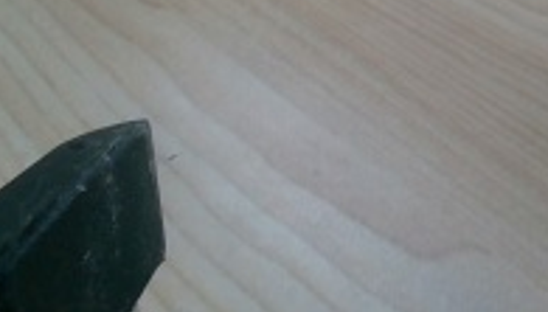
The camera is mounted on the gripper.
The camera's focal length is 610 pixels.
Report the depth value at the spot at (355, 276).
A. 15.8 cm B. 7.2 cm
A
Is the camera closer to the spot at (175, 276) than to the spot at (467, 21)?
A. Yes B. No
A
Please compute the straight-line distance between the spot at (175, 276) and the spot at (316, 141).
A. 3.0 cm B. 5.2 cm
B
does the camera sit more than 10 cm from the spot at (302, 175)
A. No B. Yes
B
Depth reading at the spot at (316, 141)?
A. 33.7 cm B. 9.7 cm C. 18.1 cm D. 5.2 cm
C
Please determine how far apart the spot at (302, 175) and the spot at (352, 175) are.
1.4 cm
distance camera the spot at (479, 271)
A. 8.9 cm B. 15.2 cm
B
